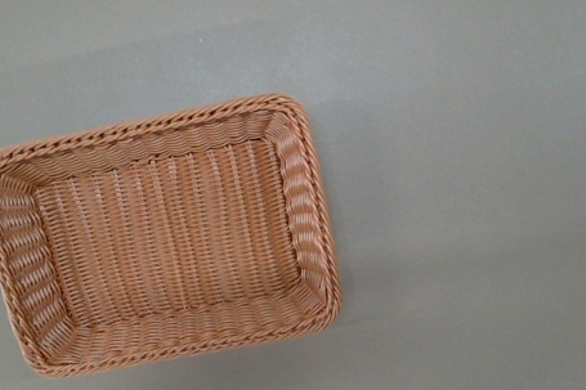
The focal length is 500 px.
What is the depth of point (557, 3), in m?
0.521
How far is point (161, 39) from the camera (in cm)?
53.3
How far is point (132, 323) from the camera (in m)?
0.576
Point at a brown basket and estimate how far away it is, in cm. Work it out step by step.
Pixel: (164, 237)
Edges: (135, 122), (182, 354)
Size in pixels = sqrt((182 - 135)**2 + (354 - 122)**2) = 237 px
Real size ~ 24.2 cm
Depth = focal length * real size / size in pixels = 500 * 24.2 / 237 = 51.1 cm
